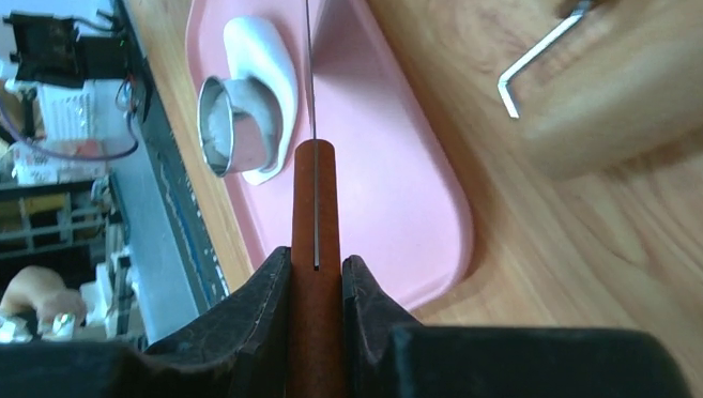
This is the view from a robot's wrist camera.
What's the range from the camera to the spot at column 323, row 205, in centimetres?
14.1 centimetres
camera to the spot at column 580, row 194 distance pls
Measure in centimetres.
15.3 centimetres
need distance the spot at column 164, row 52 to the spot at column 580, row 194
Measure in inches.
20.3 inches
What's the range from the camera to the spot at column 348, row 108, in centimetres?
24.9 centimetres
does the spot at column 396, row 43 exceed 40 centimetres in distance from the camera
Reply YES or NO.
NO
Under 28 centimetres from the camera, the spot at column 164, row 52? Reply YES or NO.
NO
